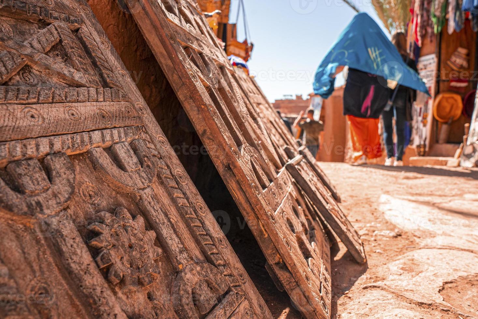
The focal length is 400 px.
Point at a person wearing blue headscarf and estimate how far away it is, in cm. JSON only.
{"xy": [368, 84], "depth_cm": 438.2}
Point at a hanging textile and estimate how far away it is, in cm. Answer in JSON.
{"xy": [365, 57], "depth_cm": 415.7}
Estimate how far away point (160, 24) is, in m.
1.84
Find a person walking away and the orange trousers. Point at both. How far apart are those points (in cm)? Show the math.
Person walking away: at (398, 109), depth ≈ 460.2 cm
Orange trousers: at (365, 137), depth ≈ 473.0 cm
Difference in the image plane ≈ 47.2 cm
Depth difference = 473.0 − 460.2 = 12.8 cm
Total distance = √(difference in the image plane² + depth difference²) = √(47.2² + 12.8²) = 48.9 cm
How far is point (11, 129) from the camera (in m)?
1.47
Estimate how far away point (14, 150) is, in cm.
145.8
